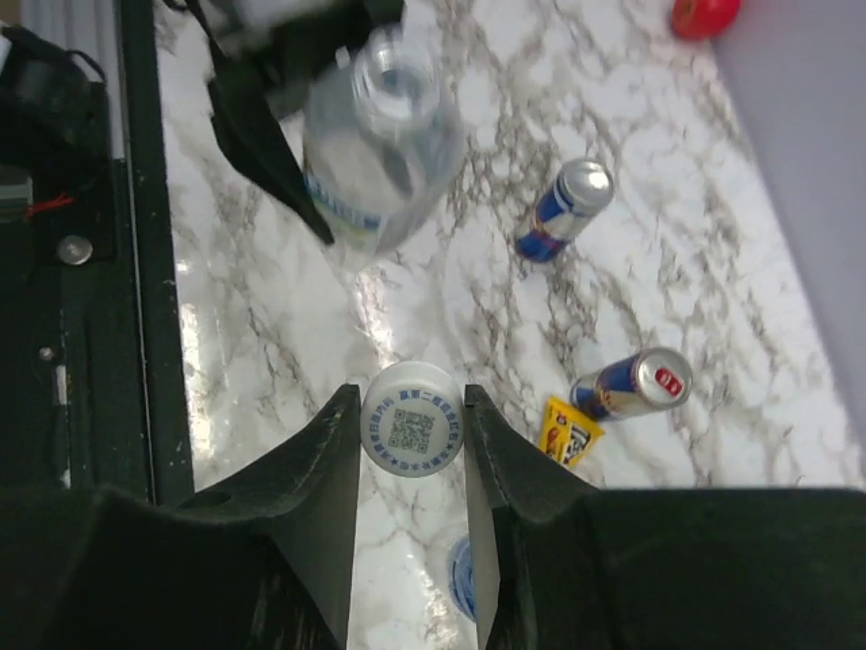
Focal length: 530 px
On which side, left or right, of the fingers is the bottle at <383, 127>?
I'd say left.
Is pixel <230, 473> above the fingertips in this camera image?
No.
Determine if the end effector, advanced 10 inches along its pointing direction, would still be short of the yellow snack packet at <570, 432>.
No.
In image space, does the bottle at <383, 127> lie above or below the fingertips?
In the image, the bottle at <383, 127> is above the fingertips.
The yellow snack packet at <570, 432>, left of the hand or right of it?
right
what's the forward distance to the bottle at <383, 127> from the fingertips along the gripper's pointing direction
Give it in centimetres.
Roughly 10.5 centimetres.
